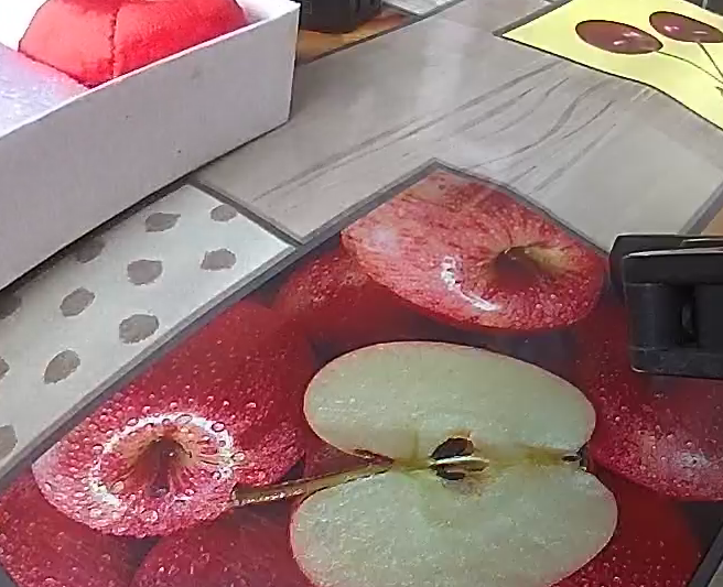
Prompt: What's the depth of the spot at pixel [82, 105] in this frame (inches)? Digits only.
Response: 5.9

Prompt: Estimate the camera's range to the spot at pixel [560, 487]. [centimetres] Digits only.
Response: 12.3

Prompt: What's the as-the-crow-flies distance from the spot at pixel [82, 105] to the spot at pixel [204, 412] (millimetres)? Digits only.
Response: 80

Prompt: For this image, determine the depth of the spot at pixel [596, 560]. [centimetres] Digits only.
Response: 11.2

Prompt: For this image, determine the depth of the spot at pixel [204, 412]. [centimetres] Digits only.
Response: 13.7

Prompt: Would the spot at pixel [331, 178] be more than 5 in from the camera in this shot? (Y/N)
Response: Y

